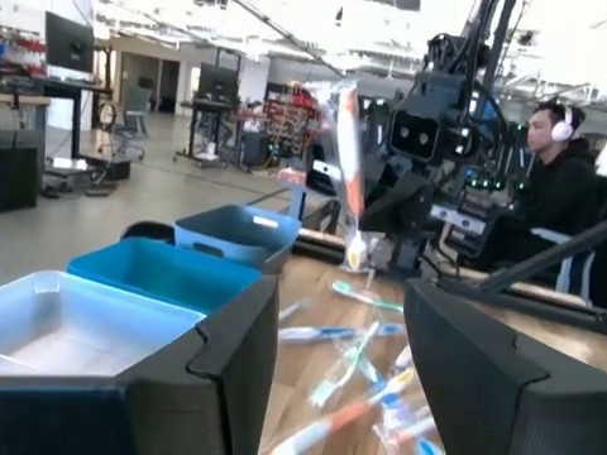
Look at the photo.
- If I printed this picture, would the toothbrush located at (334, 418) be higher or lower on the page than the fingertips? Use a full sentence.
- In the picture, the toothbrush located at (334, 418) appears lower than the fingertips.
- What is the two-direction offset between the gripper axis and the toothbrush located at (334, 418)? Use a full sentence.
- Aligning the claw with the toothbrush located at (334, 418) in the gripper's frame takes 1.6 centimeters to the right and 22.9 centimeters down.
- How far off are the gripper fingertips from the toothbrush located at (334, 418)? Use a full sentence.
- Measured from the fingertips, the toothbrush located at (334, 418) is 29.8 centimeters away.
